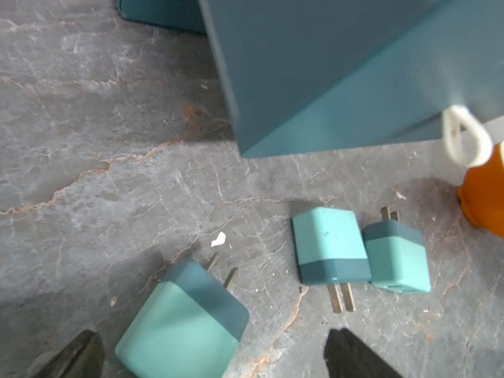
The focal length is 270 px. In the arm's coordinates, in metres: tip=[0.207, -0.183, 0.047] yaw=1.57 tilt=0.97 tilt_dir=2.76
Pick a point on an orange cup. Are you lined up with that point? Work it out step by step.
Orange cup: pixel (495, 200)
Spot straight below the gripper: (194, 337)
Offset right in the image ≈ 0.348 m
Offset up in the image ≈ 0.112 m
Image right, in the arm's axes = (cos(yaw), sin(yaw)) = (cos(1.57), sin(1.57)) = (0.001, 1.000)
Image up, in the arm's axes = (-sin(yaw), cos(yaw)) = (-1.000, 0.001)
Move = offset right × image right + offset up × image up = 0.348 × (0.001, 1.000) + 0.112 × (-1.000, 0.001) = (-0.112, 0.348) m
Target = tip + move = (0.207, -0.183) + (-0.112, 0.348) = (0.095, 0.165) m
Length of the move = √((-0.112)² + 0.348²) = 0.366 m
Lined up (within 0.02 m)? 0.366 ≥ 0.02, so no
